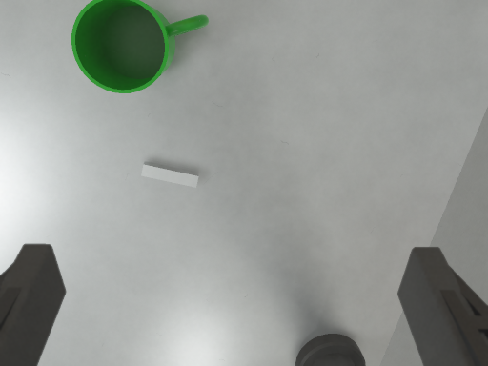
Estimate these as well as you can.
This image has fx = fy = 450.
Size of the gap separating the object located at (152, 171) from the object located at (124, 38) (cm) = 9
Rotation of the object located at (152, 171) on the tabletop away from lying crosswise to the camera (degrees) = 14
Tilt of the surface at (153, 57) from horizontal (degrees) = 0
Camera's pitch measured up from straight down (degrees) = 19
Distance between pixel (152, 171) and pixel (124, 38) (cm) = 14
